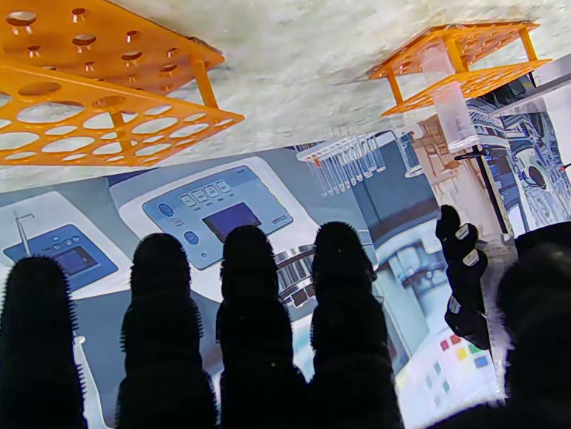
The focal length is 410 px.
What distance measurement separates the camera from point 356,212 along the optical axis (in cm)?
120.5

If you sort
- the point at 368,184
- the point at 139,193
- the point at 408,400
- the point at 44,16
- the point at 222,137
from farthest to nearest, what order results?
1. the point at 368,184
2. the point at 408,400
3. the point at 139,193
4. the point at 222,137
5. the point at 44,16

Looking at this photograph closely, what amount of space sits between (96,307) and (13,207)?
189mm

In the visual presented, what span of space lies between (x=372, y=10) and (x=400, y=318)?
40.02 inches

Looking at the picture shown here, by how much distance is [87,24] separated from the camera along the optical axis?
205mm

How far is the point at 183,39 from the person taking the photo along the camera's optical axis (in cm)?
25.6

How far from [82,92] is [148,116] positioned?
0.188 feet

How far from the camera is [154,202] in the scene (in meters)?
0.728

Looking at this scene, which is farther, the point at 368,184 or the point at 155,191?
the point at 368,184

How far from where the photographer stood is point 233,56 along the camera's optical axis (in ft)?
1.049

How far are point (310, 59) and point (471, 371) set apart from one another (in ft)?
4.464

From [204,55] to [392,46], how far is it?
232mm

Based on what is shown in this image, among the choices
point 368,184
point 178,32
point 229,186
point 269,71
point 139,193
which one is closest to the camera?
point 178,32

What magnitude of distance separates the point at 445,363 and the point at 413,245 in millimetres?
384

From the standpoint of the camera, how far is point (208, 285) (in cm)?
74.2

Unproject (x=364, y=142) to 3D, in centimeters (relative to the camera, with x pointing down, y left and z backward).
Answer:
(-22.9, -25.0, -132.3)

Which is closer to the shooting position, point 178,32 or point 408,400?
point 178,32

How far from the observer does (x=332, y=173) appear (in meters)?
1.186

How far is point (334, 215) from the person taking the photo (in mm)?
1123

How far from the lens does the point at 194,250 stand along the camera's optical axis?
749mm

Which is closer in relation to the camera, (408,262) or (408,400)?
(408,400)

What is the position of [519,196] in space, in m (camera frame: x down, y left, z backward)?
(-0.081, -1.082, -1.963)

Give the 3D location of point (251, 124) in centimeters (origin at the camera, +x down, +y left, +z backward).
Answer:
(-12.0, 4.7, -54.7)
